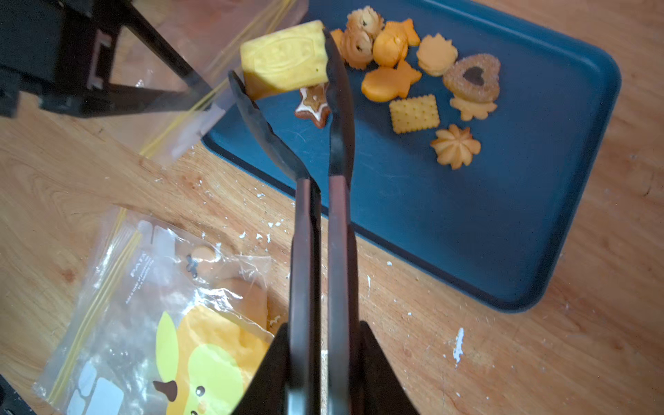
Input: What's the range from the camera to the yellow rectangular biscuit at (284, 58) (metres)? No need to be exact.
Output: 0.12
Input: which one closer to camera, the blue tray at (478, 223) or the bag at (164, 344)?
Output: bag
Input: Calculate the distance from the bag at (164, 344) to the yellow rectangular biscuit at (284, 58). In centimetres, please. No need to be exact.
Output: 23
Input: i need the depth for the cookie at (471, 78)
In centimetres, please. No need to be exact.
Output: 23
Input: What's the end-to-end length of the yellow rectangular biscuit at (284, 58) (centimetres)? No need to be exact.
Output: 5
